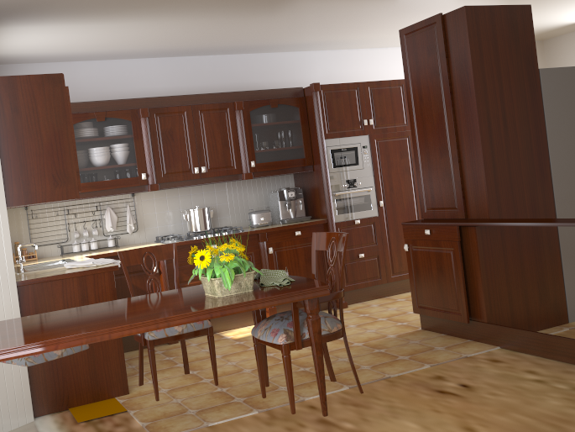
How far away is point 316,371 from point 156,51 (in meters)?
4.00

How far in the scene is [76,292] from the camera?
4552 millimetres

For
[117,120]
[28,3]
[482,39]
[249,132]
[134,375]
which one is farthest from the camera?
[249,132]

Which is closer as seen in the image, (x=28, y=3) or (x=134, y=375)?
(x=28, y=3)

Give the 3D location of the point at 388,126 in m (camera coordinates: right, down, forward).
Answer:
(0.95, -0.85, 7.01)

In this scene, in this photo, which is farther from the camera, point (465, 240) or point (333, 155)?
point (333, 155)

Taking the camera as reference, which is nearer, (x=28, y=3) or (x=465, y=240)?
(x=28, y=3)

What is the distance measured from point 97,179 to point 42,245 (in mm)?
792

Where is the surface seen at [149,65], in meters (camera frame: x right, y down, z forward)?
(-1.24, -1.35, 6.62)

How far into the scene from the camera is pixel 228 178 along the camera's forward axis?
6.46 m

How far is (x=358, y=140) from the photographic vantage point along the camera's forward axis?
6.87 meters

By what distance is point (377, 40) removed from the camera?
7189mm

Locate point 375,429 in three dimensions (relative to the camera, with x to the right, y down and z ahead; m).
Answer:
(0.42, 1.01, 3.55)

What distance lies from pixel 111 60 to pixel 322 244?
11.9 ft

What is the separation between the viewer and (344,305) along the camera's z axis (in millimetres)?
6679

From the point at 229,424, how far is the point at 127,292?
232 cm

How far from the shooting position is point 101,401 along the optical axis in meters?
4.61

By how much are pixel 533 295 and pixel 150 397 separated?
258 cm

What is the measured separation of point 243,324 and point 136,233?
4.08ft

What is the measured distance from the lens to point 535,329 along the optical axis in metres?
4.99

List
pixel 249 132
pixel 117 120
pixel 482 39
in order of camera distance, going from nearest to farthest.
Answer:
pixel 482 39, pixel 117 120, pixel 249 132

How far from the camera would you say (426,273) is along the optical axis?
17.2ft

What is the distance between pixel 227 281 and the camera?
309 cm
